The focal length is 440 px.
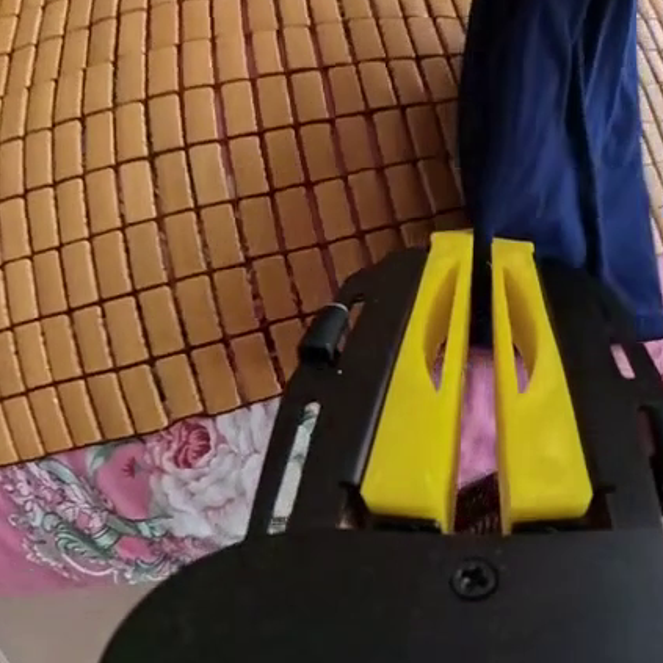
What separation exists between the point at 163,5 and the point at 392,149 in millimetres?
254

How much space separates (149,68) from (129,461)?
0.305 m

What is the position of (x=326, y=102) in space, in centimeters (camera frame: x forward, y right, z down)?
(33.5, -1.3, -18.2)

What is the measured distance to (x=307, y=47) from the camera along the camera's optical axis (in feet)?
1.102

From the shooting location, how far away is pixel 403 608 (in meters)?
0.052

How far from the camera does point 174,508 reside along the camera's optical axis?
340mm

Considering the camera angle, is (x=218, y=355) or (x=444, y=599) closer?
(x=444, y=599)

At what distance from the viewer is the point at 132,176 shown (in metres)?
0.328

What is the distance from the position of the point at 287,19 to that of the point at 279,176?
0.495ft

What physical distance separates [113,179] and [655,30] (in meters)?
0.618

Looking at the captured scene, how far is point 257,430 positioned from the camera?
0.333 metres

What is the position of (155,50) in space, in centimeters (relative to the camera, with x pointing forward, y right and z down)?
(32.9, -16.9, -22.1)

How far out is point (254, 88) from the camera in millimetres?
334

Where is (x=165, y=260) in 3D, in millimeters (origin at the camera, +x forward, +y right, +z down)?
(330, -126, -47)

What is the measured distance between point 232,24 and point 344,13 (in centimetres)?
10.2

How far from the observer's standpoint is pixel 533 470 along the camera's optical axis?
6.7cm

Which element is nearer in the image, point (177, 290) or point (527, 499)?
point (527, 499)

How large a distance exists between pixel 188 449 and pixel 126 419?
0.052m

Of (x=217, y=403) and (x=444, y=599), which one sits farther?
(x=217, y=403)

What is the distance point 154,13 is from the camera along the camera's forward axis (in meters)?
0.328

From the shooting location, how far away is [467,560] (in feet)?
0.177
